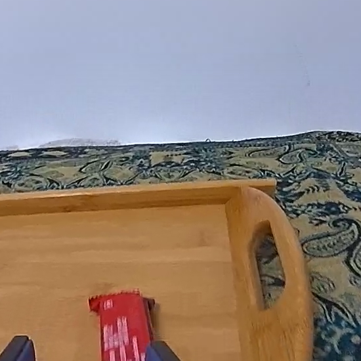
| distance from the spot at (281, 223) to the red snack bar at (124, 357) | 5 in. |
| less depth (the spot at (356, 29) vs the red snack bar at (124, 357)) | The red snack bar at (124, 357). |
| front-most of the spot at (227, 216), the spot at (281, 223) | The spot at (281, 223). |
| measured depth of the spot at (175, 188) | 16 in. |
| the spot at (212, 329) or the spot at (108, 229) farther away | The spot at (108, 229). |
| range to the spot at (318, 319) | 11 in. |
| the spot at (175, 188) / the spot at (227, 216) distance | 2 in. |
